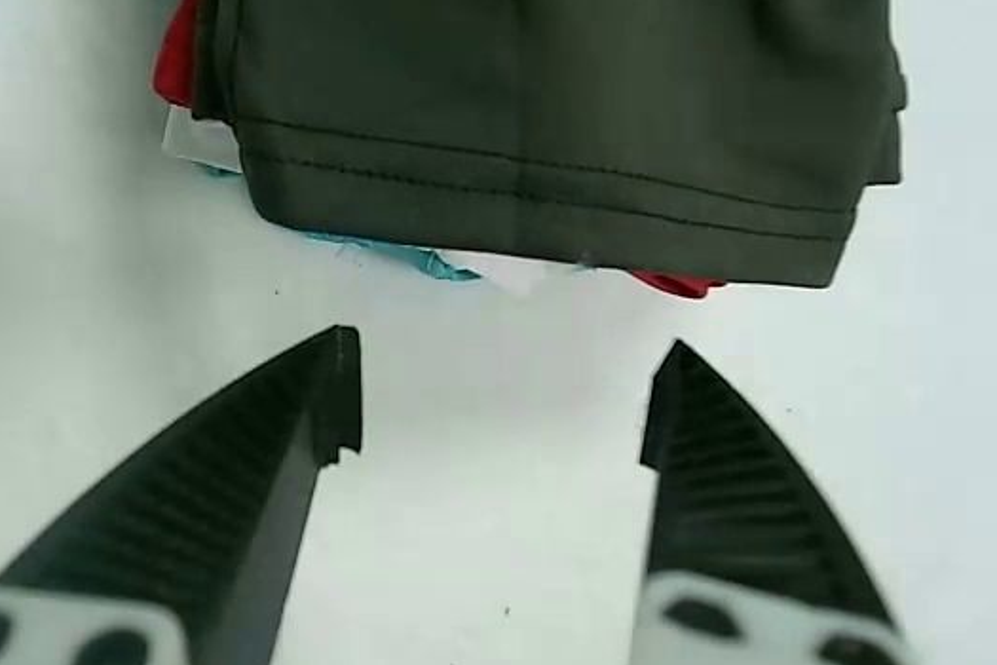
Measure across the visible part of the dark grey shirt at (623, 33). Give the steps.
Real span: about 14.6 cm
Edge pixels: (194, 33), (891, 33)
Span in pixels = 891 - 194 = 697 px
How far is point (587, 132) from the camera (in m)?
0.151
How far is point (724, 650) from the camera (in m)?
0.072
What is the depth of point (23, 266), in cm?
21.8
